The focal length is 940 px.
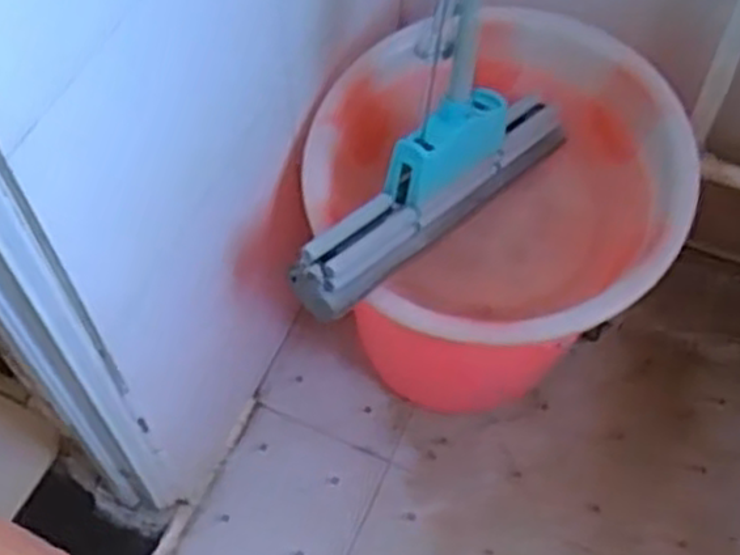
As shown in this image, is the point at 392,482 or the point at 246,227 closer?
the point at 246,227

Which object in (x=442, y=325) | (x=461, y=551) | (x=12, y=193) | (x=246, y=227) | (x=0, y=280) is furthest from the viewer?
(x=461, y=551)

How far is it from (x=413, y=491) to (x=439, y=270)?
0.972 feet

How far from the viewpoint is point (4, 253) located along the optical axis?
62.0 cm

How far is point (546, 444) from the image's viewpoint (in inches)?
46.34

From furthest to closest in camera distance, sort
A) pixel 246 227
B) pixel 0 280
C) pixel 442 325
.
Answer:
pixel 246 227 > pixel 442 325 > pixel 0 280

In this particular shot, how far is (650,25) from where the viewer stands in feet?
3.466

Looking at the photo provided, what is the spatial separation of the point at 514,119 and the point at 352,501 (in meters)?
0.494

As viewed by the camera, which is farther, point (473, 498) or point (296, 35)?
point (473, 498)

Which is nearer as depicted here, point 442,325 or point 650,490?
point 442,325

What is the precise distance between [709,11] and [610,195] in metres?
0.225

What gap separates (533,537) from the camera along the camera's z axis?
1.121 metres

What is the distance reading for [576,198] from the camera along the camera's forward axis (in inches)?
43.06

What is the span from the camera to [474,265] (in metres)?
1.021

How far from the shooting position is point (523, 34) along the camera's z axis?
3.358 ft

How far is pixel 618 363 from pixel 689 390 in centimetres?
9.2

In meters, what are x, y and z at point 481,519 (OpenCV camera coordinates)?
(0.131, 0.286, 1.130)

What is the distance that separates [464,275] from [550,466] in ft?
0.975

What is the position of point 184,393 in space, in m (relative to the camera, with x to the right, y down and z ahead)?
(-0.203, 0.126, 1.016)

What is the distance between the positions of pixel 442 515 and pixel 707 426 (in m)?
0.355

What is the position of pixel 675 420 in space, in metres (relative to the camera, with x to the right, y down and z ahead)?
(0.383, 0.180, 1.207)

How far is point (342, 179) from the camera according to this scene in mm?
1057

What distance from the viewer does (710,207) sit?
3.739 feet
